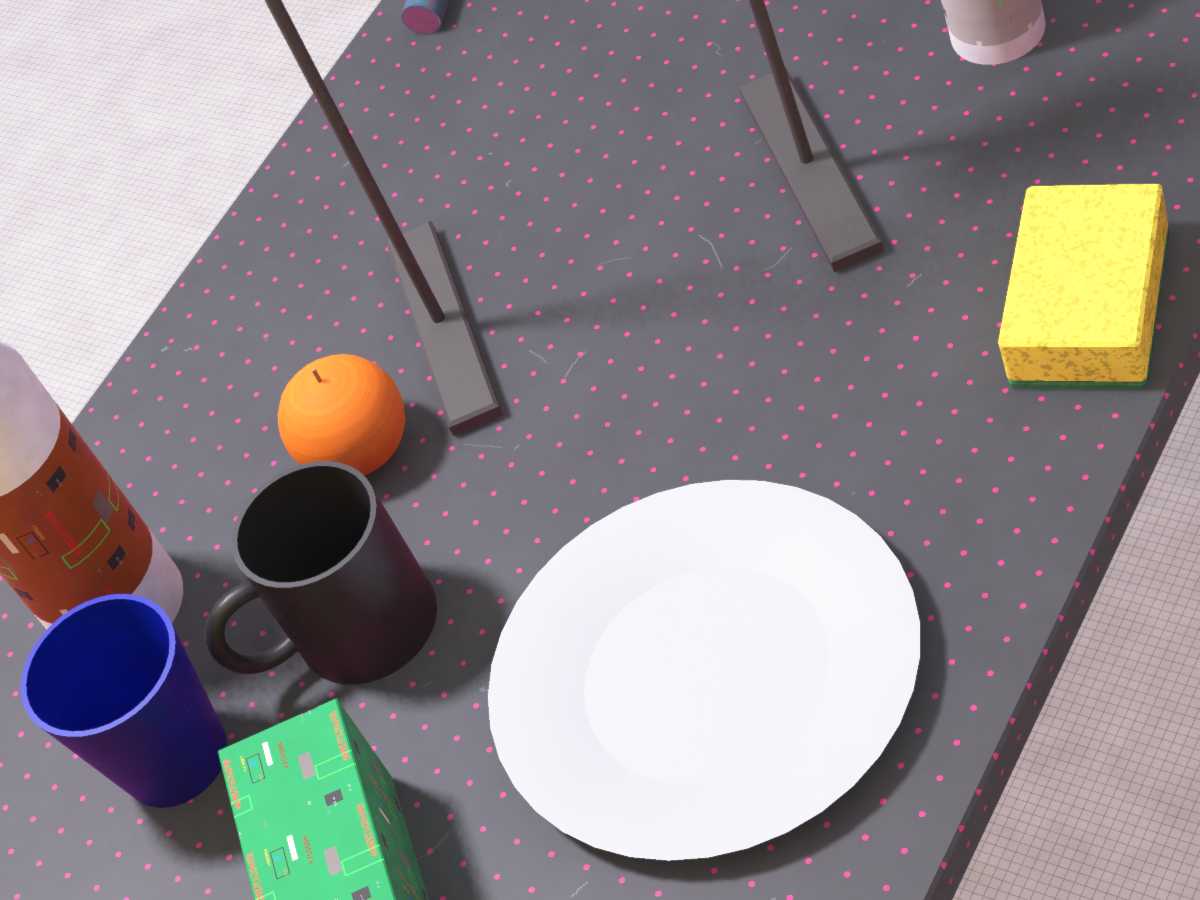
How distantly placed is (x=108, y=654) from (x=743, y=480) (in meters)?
0.336

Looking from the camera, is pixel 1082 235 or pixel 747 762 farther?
pixel 1082 235

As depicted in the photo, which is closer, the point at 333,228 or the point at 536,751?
the point at 536,751

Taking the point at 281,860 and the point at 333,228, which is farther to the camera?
the point at 333,228

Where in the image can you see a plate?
(704,669)

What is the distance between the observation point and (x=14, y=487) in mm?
1196

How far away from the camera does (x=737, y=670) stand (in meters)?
1.186

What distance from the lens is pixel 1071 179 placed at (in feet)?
4.342

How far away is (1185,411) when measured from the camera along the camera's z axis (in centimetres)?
232.2

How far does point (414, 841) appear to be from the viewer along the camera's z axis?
1185 millimetres

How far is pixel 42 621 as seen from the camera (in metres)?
1.292

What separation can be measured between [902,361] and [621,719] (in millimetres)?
250

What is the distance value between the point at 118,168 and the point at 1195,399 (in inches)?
54.61

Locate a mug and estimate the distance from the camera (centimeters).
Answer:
(339, 605), 120.1 centimeters

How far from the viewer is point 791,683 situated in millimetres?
1173

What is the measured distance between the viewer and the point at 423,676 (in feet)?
4.083

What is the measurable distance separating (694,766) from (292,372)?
38.6 cm

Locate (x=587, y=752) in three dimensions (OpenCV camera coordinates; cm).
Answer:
(-0.6, 14.7, 117.9)

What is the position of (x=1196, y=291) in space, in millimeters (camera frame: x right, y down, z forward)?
(308, -82, 1252)
